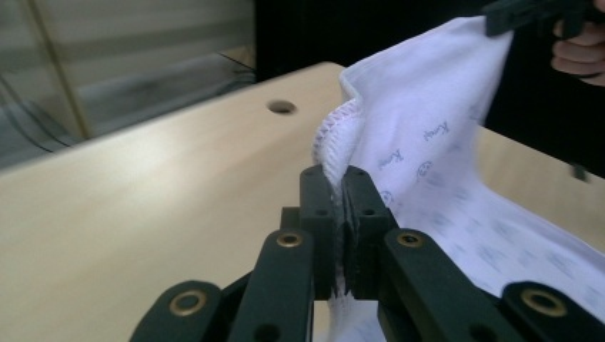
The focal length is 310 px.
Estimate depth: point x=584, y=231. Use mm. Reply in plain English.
Point x=584, y=231 sits about 385 mm away.
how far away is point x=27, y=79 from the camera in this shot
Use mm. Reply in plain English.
Close to 1142 mm.
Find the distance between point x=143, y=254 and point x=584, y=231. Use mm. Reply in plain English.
That's roughly 513 mm.
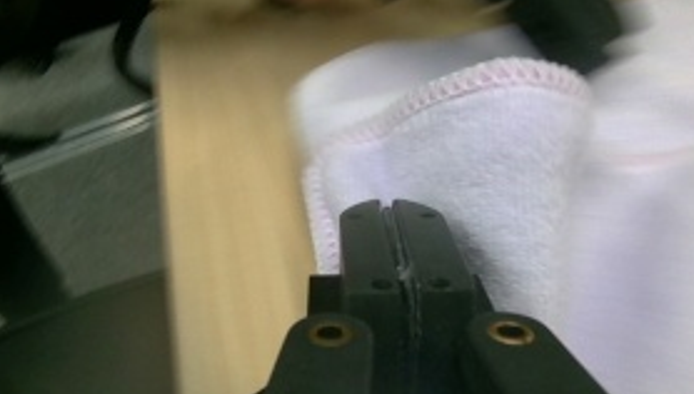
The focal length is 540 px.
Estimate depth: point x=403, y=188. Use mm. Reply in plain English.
Point x=403, y=188 sits about 139 mm away.
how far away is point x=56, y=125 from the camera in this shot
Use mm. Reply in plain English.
Close to 1335 mm.
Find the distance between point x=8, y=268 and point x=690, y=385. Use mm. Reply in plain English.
That's roughly 387 mm.
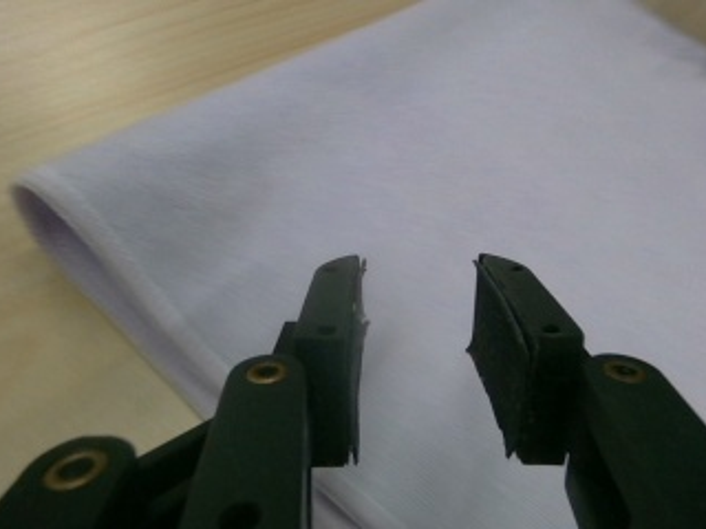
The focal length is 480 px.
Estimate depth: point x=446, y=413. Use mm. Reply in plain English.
Point x=446, y=413 sits about 144 mm away.
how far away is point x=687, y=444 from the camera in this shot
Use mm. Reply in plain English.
Close to 54 mm.
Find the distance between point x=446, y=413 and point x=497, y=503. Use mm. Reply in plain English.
That's roughly 28 mm.
